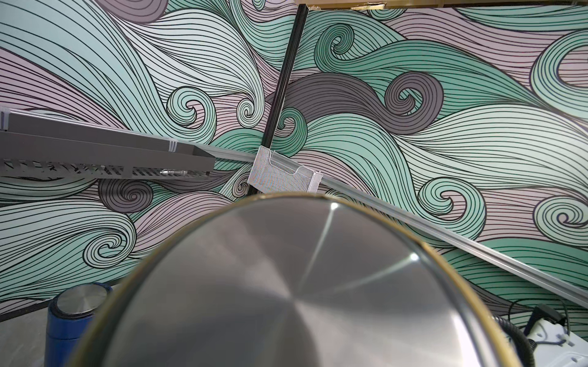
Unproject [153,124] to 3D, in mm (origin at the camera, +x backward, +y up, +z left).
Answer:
(-537, 152, 357)

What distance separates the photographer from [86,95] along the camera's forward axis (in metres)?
0.423

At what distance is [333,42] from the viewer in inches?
27.84

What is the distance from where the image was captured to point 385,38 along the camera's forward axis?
2.030ft

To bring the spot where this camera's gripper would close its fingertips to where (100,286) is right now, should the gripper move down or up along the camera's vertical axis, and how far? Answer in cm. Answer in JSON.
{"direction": "down", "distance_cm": 8.6}

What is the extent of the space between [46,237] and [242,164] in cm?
55.5

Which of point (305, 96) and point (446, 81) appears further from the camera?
point (305, 96)

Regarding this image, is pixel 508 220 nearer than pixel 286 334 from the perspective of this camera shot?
No

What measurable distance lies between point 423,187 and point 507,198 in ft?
0.560

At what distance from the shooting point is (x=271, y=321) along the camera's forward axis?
7.8 cm

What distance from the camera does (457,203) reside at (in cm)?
54.3

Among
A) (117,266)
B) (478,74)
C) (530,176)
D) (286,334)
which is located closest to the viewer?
(286,334)

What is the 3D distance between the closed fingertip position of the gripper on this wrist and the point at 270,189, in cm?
69.0

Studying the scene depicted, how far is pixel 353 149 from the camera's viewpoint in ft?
2.259

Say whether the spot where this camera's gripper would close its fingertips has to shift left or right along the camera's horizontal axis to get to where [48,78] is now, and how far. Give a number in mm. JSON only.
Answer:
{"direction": "left", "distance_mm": 442}

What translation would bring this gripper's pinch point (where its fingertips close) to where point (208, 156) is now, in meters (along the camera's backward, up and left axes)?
(-0.457, 0.128, 0.220)

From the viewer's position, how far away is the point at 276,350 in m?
0.065

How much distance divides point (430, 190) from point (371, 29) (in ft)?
1.611

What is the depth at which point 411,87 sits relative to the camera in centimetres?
58.8

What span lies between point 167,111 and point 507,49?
84.4cm

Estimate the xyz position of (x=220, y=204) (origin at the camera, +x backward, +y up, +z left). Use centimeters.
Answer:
(-83.6, -6.5, 28.4)

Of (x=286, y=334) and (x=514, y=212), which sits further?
(x=514, y=212)

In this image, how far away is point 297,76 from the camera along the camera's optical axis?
0.793 metres

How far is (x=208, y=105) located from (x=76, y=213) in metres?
0.417

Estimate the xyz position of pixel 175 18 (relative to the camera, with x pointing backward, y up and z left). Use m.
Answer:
(-0.488, 0.376, 0.272)

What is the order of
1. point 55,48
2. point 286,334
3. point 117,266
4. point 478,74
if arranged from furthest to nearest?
1. point 117,266
2. point 478,74
3. point 55,48
4. point 286,334

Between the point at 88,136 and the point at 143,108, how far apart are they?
0.426 ft
